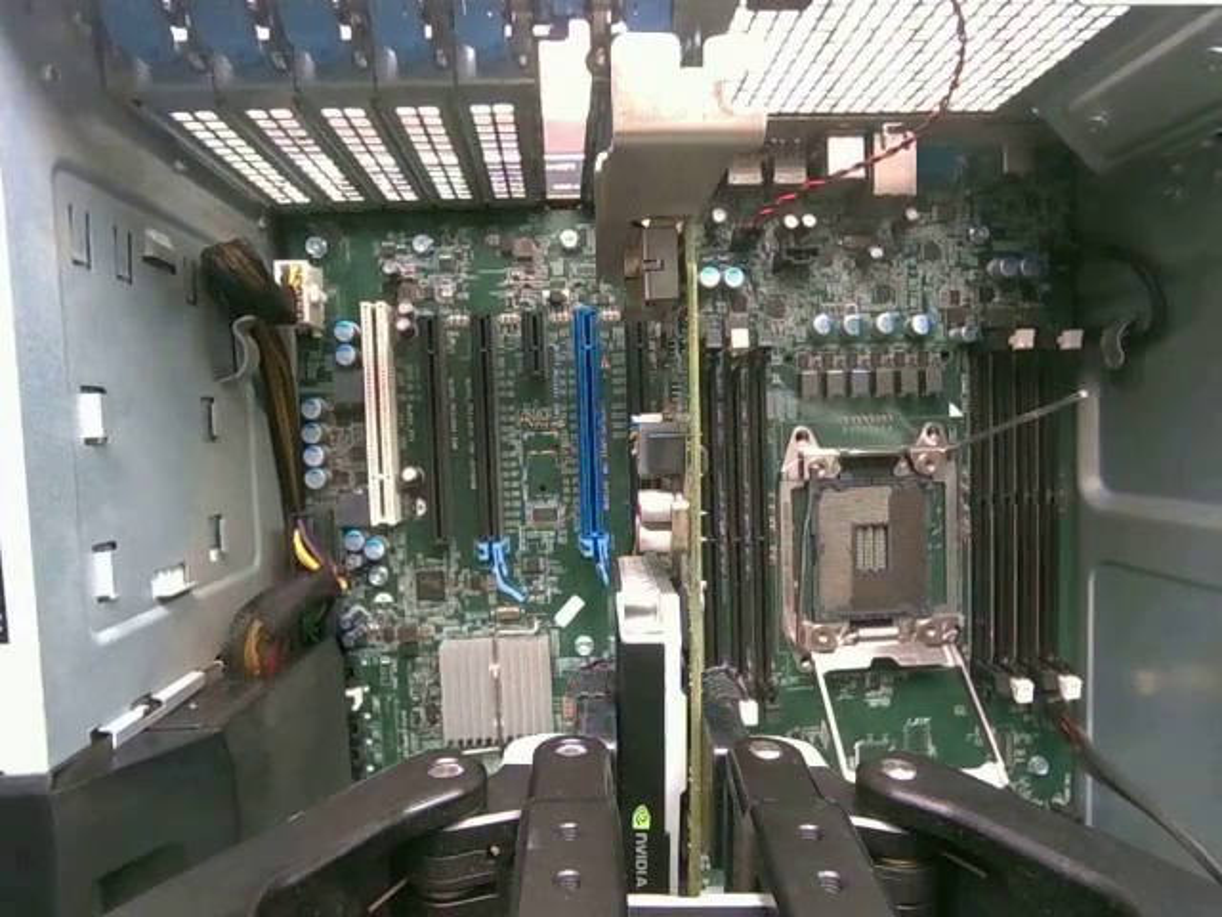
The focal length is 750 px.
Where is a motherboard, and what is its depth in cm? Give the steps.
Pixel: (493, 411)
Edge pixels: (305, 465), (1069, 475)
Apparent size = √((1069 - 305)² + (475 - 465)²) = 764 px
True size ≈ 31.7 cm
Distance from the camera = focal length · true size / apparent size = 750 · 31.7 / 764 = 31.1 cm
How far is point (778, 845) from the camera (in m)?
0.080
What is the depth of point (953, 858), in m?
0.091
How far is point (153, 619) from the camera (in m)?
0.204
